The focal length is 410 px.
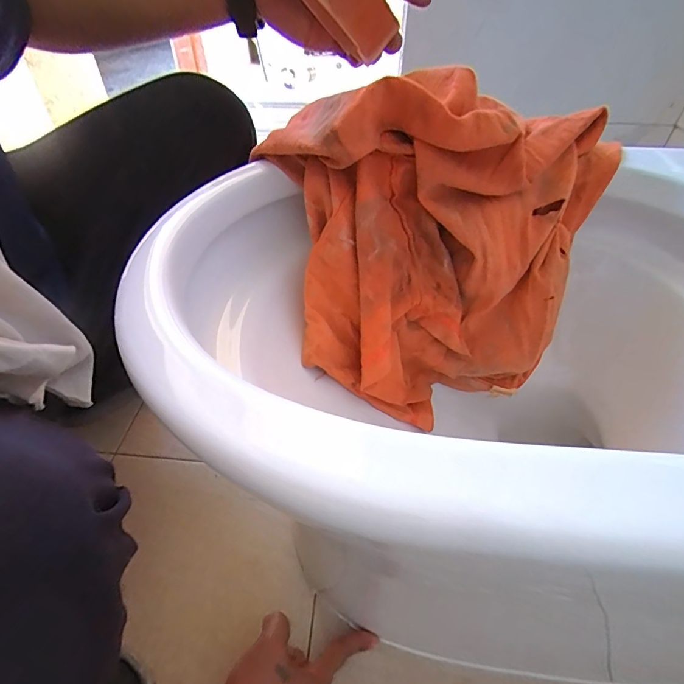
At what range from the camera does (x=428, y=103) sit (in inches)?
9.85

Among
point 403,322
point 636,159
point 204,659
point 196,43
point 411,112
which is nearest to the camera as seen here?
point 411,112

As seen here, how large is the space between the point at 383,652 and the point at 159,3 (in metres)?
0.69

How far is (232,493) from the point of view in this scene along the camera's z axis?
52.2 cm

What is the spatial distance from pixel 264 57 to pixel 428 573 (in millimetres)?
2830

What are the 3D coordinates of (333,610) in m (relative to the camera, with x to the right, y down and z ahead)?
(-0.009, 0.285, 0.434)

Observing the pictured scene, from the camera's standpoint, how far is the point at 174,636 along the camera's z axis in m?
0.42

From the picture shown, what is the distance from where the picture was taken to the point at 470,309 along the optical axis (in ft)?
1.10

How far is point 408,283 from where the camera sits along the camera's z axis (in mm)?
312

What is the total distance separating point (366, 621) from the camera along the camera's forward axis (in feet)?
1.40

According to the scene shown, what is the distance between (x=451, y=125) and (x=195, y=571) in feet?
1.66

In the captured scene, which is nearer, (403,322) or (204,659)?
(403,322)

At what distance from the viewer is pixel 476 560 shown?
43.8cm

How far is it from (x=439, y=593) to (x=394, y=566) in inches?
2.05

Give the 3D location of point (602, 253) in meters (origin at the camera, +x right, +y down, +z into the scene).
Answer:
(0.232, -0.079, 0.363)

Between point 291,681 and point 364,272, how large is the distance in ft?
1.09

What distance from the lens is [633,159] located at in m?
0.36

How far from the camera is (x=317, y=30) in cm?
40.7

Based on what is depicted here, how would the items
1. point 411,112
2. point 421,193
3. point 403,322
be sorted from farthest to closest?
point 403,322 → point 421,193 → point 411,112

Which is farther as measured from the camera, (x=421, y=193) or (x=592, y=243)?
(x=592, y=243)

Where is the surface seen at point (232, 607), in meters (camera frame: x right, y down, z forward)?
(-0.118, 0.286, 0.439)

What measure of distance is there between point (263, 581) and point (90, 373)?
30.1cm

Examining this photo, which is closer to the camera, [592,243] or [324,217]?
[324,217]
